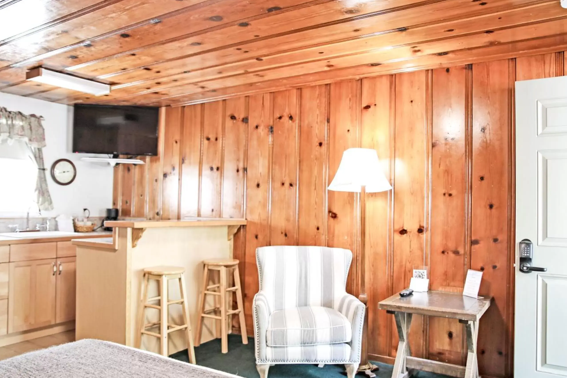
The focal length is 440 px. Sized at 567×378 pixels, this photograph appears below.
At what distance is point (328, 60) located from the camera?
3366 mm

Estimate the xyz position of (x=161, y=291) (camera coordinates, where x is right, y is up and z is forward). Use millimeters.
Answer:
(-911, -767, 3287)

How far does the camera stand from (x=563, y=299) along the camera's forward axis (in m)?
2.72

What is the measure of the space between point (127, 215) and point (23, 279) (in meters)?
1.49

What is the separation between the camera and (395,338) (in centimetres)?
352

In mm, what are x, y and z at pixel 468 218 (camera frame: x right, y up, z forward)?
(1384, -223, 3286)

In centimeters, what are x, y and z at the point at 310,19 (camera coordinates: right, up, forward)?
(16, 101, 264)

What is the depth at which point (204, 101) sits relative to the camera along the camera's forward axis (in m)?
4.71

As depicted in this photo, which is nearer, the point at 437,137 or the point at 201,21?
the point at 201,21

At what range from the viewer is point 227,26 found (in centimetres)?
277

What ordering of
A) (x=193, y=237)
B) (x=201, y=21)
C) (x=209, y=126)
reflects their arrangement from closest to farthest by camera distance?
1. (x=201, y=21)
2. (x=193, y=237)
3. (x=209, y=126)

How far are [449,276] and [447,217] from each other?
1.44 feet

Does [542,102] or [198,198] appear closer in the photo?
[542,102]

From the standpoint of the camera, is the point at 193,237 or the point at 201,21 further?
the point at 193,237

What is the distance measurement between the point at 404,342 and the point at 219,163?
2.53 metres

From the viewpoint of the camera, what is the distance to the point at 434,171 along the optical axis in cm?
344

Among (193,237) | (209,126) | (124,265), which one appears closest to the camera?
(124,265)

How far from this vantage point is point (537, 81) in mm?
2871

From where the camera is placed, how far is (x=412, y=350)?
3437 millimetres

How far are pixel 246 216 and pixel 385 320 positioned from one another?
1.65 meters

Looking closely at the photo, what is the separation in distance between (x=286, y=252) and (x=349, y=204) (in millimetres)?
695

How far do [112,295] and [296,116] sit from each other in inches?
87.0

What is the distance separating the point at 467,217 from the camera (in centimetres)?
329
